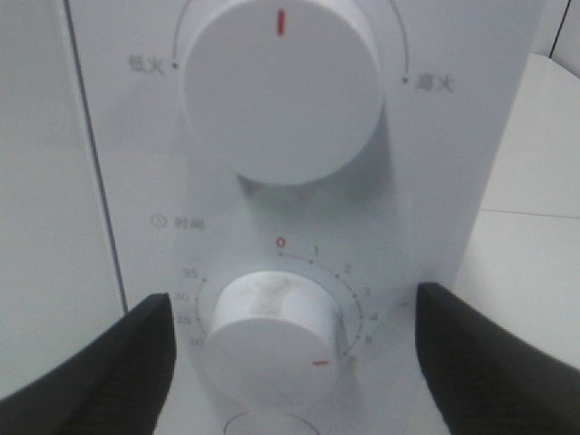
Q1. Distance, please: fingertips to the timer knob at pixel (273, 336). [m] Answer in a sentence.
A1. Measured from the fingertips, the timer knob at pixel (273, 336) is 0.009 m away.

